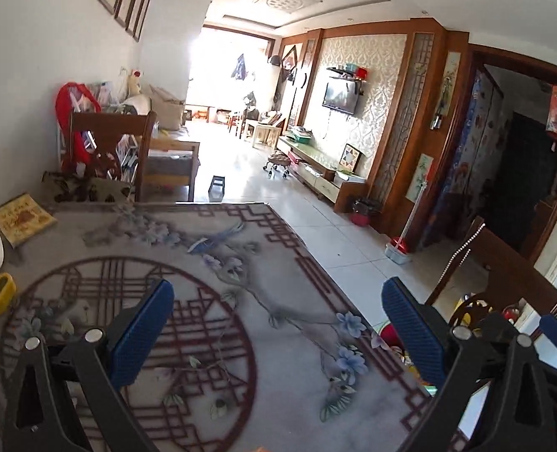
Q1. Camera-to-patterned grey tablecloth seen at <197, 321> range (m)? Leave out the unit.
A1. 0.39

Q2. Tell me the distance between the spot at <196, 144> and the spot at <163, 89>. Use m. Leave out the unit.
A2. 1.84

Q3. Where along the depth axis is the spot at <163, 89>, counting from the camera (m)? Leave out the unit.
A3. 3.01

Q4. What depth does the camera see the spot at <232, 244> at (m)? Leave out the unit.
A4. 0.60

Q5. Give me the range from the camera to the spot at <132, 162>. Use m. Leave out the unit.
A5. 1.47

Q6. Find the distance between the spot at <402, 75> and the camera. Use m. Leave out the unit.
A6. 2.16

